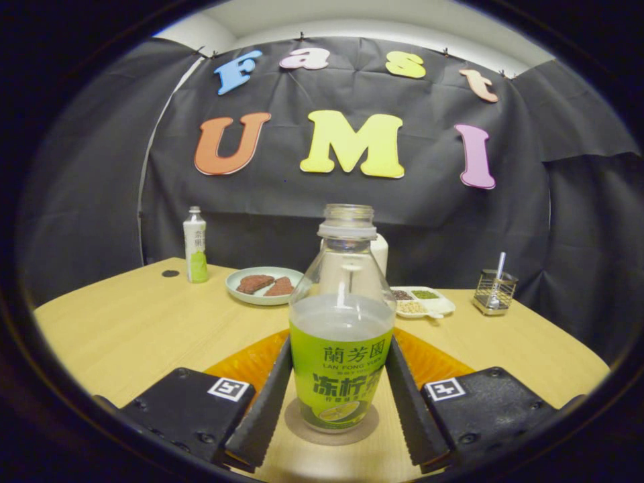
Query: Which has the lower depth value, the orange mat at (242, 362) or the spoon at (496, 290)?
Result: The orange mat.
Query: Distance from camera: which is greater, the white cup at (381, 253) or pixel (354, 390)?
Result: The white cup at (381, 253).
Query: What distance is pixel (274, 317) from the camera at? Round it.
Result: About 0.37 m.
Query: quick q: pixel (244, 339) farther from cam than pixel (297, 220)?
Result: No.
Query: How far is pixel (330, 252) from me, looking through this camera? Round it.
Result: About 0.12 m.
